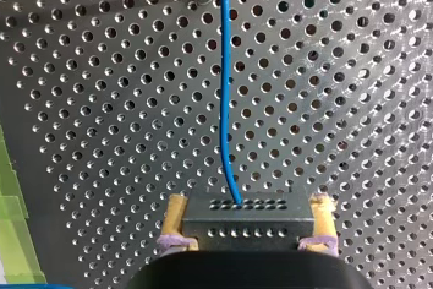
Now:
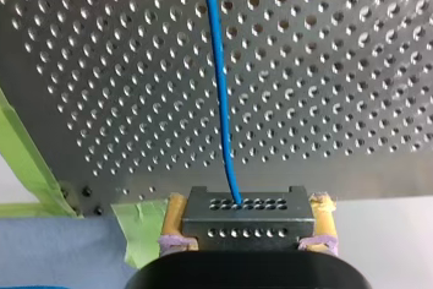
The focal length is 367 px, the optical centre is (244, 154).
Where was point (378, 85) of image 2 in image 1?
[362, 259]
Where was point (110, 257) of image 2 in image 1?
out of view
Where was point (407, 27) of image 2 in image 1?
[380, 217]
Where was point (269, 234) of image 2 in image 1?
moved
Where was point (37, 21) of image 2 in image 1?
[82, 207]
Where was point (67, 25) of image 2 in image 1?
[107, 210]
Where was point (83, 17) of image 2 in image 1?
[121, 205]
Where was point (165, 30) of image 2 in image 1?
hidden
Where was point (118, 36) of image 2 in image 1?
[147, 218]
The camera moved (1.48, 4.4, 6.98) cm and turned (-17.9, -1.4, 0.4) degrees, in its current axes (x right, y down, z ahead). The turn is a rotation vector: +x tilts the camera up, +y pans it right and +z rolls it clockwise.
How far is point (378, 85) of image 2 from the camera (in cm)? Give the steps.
In image 1: (362, 259)
Lens distortion: small
Corrected for the turn = (362, 259) rotated by (17.9, 1.4, -0.4) degrees = (368, 141)
Shift in y = 141 − 85 = 56 px
Pixels from centre = 141 − 154 = -13 px
Depth = (focal length × move down − pixels from centre × move ahead) ÷ shift = (367 × 4.4 − (-13) × 6.98) ÷ 56 = (1614.8 − (-90.74)) ÷ 56 = 1705.54 ÷ 56 = 30.5 cm
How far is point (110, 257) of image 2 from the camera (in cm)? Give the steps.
In image 1: out of view, so can't triangulate
Estimated depth ≈ 50.3 cm
